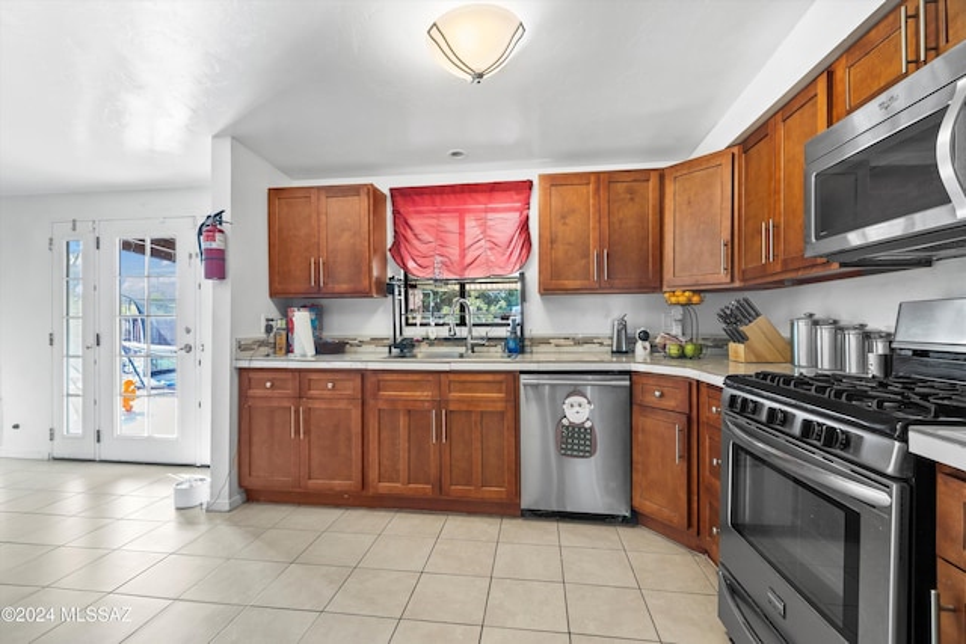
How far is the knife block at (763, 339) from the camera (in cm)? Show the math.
Edge pixels: (727, 345), (790, 346)
Real size ≈ 34.3 cm
Size in the image = √((790 − 727)² + (346 − 345)²) = 63 px
Focal length ≈ 420 px
Distance from the camera = focal length × real size / size in the image = 420 × 34.3 / 63 = 228.7 cm
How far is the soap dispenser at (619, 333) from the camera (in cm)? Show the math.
Edge pixels: (619, 315), (619, 353)
Real size ≈ 27.9 cm
Size in the image = 353 − 315 = 38 px
Distance from the camera = focal length × real size / size in the image = 420 × 27.9 / 38 = 308.4 cm
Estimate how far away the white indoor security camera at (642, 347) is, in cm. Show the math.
Edge pixels: (643, 327), (642, 362)
Real size ≈ 23.4 cm
Size in the image = √((643 − 642)² + (362 − 327)²) = 35 px
Distance from the camera = focal length × real size / size in the image = 420 × 23.4 / 35 = 280.8 cm
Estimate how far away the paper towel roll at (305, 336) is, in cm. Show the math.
Edge pixels: (302, 308), (304, 358)
Real size ≈ 35.6 cm
Size in the image = √((304 − 302)² + (358 − 308)²) = 50 px
Distance from the camera = focal length × real size / size in the image = 420 × 35.6 / 50 = 299.0 cm
